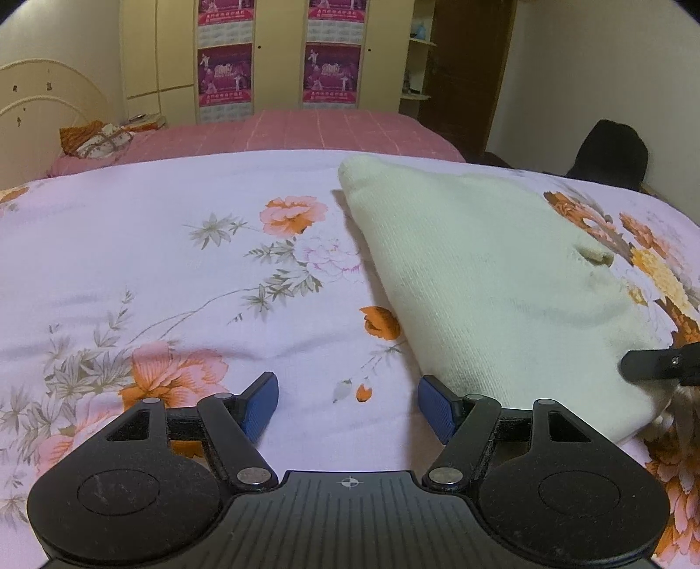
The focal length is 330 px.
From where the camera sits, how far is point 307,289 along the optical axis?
0.202 metres

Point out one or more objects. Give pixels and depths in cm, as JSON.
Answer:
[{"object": "floral bedsheet", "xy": [175, 262], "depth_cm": 20.4}, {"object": "pink bed", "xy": [306, 131], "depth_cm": 131.9}]

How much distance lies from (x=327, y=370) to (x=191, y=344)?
76 mm

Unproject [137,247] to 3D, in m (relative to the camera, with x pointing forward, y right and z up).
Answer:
(0.212, -0.166, 0.045)

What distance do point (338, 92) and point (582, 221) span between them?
7.447ft

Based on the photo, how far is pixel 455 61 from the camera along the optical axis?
2328 millimetres

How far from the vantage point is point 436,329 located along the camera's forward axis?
0.164 meters

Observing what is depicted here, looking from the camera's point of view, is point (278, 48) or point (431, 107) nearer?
point (278, 48)

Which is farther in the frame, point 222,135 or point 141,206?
point 222,135

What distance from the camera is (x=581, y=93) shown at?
1.752 metres

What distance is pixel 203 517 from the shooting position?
49 millimetres

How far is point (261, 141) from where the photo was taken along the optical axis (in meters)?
1.191

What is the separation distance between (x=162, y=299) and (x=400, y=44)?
101.71 inches

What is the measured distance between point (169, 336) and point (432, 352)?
14.3 cm

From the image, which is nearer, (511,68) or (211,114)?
(211,114)

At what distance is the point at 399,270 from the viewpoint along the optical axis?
0.643 ft

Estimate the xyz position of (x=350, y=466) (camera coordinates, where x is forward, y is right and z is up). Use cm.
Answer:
(12.9, -0.1, -6.9)

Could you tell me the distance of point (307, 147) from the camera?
1161 mm
